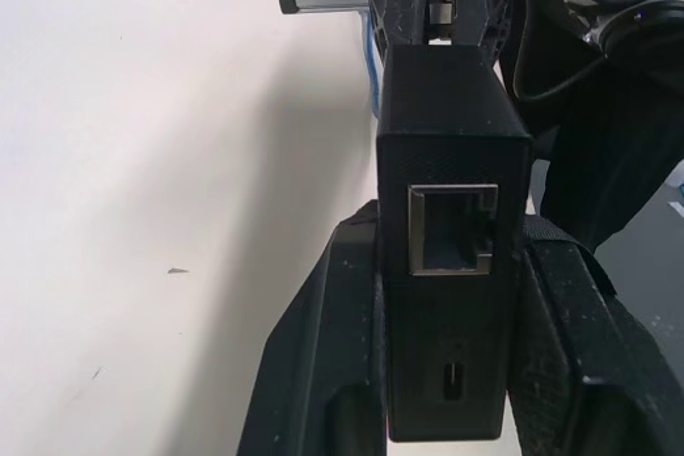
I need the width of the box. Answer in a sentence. For the box, the width is 1.9 cm.
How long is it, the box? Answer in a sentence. End to end, the box spans about 6.7 cm.
